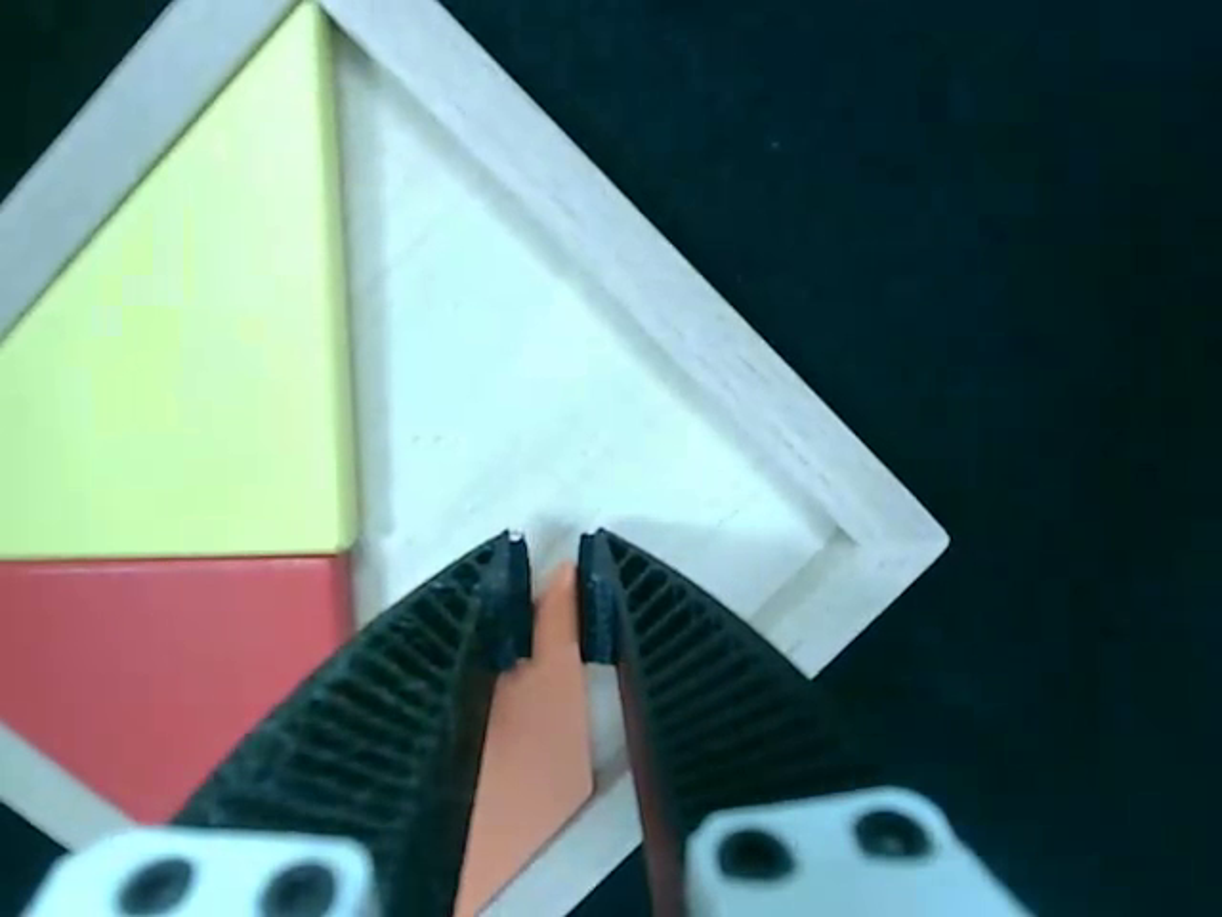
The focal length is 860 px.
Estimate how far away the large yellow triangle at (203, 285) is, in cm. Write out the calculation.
True size ≈ 3.9 cm
Edge pixels: (48, 290), (338, 281)
Size in the image = sqrt((338 - 48)^2 + (290 - 281)^2) = 290 px
Depth = focal length * true size / size in the image = 860 * 3.9 / 290 = 11.6 cm
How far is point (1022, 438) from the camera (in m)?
0.135
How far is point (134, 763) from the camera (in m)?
0.134
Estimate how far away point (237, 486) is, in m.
0.126
